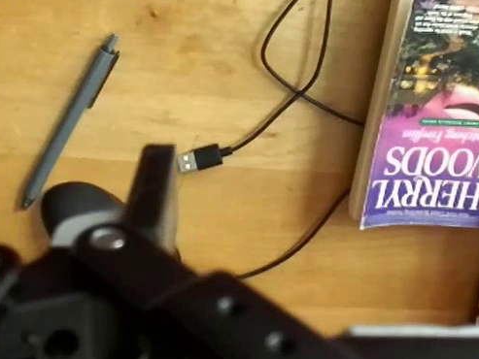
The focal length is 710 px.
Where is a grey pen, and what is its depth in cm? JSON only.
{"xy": [104, 57], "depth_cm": 45.6}
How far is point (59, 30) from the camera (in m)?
0.456
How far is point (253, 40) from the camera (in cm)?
46.5
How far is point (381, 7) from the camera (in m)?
0.463
